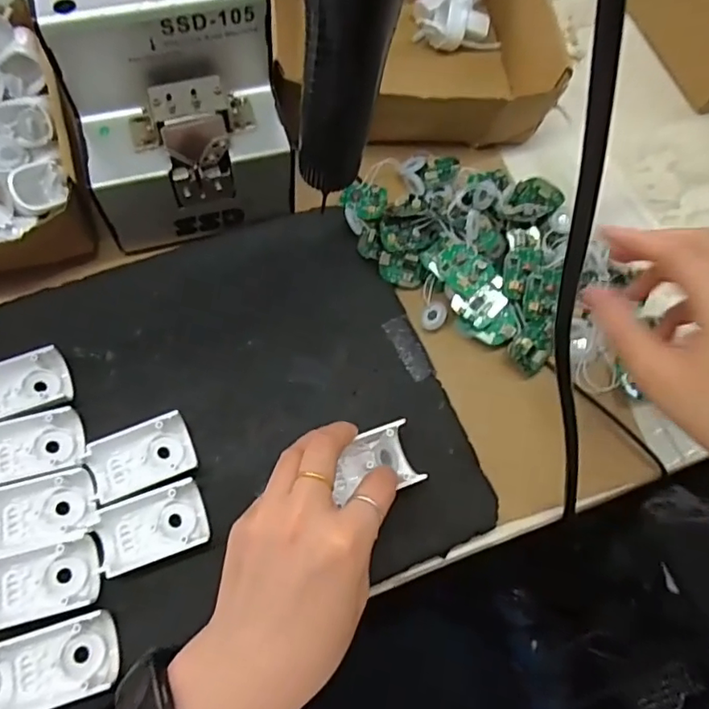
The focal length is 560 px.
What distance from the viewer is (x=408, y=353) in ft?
1.22

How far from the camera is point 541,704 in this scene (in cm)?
63.7

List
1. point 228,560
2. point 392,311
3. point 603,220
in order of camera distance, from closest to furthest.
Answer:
point 228,560 → point 392,311 → point 603,220

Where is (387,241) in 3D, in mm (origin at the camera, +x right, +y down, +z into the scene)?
(22, -78, 382)

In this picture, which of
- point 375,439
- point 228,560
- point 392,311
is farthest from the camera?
point 392,311

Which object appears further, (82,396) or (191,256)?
(191,256)

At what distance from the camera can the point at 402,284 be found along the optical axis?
15.39 inches

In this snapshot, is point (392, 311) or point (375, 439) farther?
point (392, 311)

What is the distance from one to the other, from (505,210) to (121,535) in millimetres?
313

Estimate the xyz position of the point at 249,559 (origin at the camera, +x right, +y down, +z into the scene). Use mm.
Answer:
(-47, 90, 251)

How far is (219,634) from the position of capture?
0.25m

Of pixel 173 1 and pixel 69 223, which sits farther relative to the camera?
pixel 69 223

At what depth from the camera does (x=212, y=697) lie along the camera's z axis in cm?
23.6

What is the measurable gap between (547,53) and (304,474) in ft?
1.20

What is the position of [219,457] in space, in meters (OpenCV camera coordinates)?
(-0.081, 0.061, 0.332)

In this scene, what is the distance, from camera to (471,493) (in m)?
0.34

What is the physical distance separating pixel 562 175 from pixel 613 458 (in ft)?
0.72

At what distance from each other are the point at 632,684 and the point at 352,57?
0.61m

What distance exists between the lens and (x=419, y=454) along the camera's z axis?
348 mm

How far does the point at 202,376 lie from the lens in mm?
347

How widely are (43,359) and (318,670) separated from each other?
230 mm

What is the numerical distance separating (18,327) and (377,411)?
23.9 centimetres

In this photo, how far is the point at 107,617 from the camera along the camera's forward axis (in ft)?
0.95
